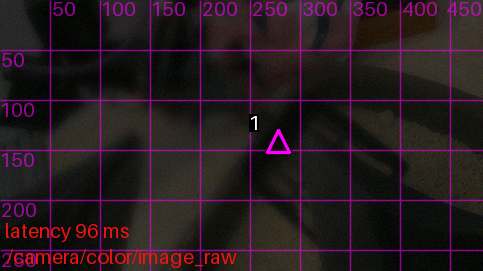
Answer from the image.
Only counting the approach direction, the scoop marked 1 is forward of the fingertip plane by 11.1 cm.
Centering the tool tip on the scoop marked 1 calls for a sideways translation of 4.2 cm to the right.
